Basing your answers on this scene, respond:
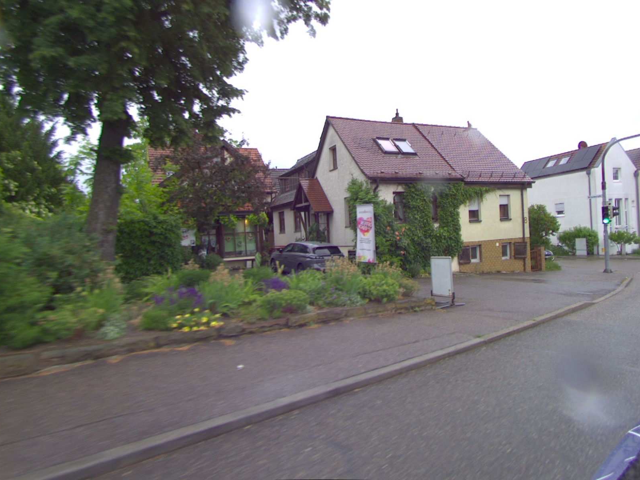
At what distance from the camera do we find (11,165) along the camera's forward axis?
16534mm

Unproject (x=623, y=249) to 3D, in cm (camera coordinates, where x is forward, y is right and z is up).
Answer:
(3444, 2644, -83)

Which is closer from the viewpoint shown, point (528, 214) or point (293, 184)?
point (528, 214)

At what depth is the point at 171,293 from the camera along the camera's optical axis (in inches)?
231

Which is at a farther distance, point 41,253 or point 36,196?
point 36,196

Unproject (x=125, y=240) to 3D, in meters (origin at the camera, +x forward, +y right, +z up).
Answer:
(11.67, -5.71, 0.00)

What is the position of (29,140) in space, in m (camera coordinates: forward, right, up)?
(17.35, -12.66, 4.18)

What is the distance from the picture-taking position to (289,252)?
16599 mm

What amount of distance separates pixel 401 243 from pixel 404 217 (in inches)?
63.7

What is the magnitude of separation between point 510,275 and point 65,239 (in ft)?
52.3

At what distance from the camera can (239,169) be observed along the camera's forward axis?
1359cm

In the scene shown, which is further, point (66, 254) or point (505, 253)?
point (505, 253)

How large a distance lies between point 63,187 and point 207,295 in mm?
7874

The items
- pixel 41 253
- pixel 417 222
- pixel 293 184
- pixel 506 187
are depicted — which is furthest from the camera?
pixel 293 184

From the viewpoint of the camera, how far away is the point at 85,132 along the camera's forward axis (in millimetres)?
7151

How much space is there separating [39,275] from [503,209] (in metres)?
19.4

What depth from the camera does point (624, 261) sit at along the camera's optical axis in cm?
2688

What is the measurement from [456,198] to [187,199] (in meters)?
11.4

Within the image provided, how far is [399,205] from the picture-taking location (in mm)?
17389

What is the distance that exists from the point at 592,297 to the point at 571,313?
9.86ft

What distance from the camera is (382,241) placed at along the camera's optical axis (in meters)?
15.6

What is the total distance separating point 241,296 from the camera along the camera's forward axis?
669 cm

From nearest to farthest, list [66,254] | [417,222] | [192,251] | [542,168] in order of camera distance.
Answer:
1. [66,254]
2. [192,251]
3. [417,222]
4. [542,168]
